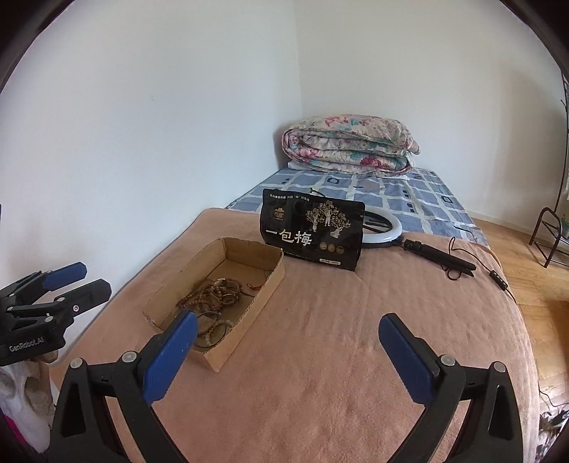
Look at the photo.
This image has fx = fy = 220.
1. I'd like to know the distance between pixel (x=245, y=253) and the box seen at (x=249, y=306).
184 mm
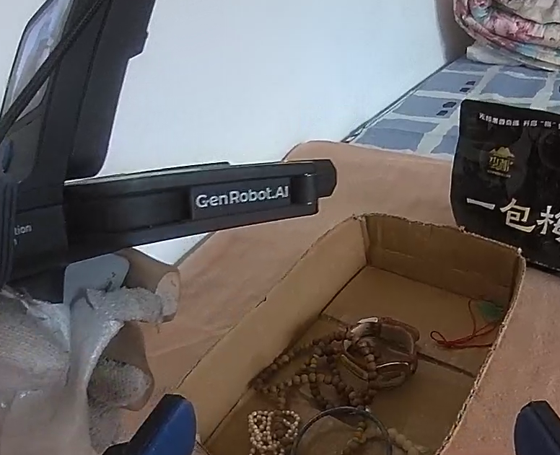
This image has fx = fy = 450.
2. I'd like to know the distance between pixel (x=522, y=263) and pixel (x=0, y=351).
332 mm
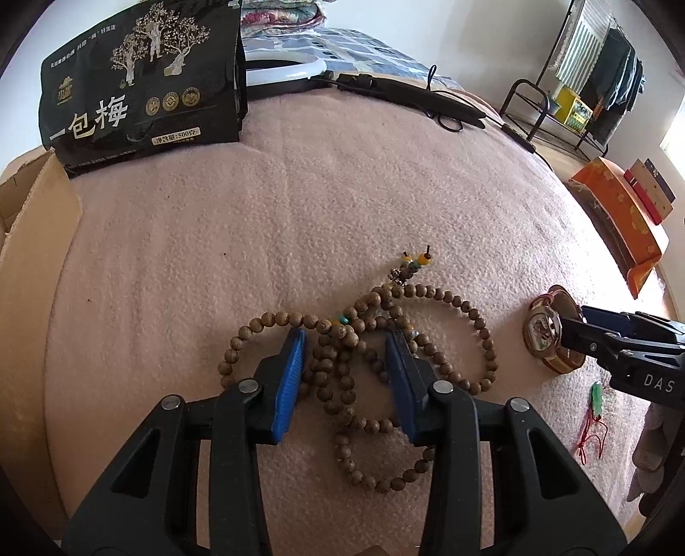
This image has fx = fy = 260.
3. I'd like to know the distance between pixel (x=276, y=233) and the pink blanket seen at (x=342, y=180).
68 mm
